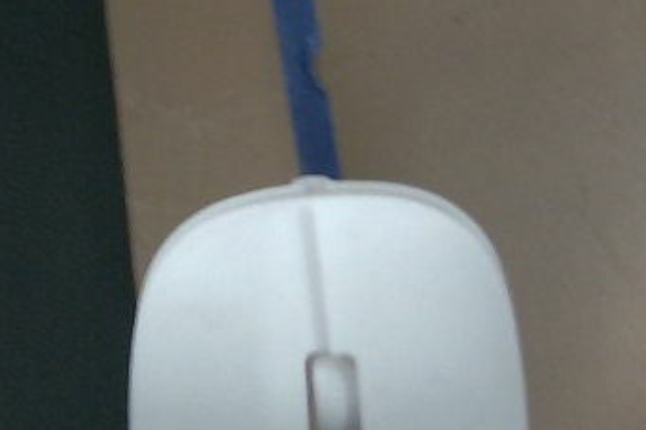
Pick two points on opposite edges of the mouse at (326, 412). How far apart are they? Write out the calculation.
Actual size ~ 5.7 cm
Endpoints: (129, 412), (525, 412)
Size in the image = 525 - 129 = 396 px
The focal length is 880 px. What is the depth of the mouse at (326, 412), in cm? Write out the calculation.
Distance = focal length * actual size / size in the image = 880 * 5.7 / 396 = 12.7 cm
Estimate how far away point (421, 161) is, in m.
0.216
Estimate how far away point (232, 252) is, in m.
0.124
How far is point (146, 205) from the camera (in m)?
0.212
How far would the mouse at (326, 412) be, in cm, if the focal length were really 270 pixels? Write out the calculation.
Distance = focal length * actual size / size in the image = 270 * 5.7 / 396 = 3.9 cm
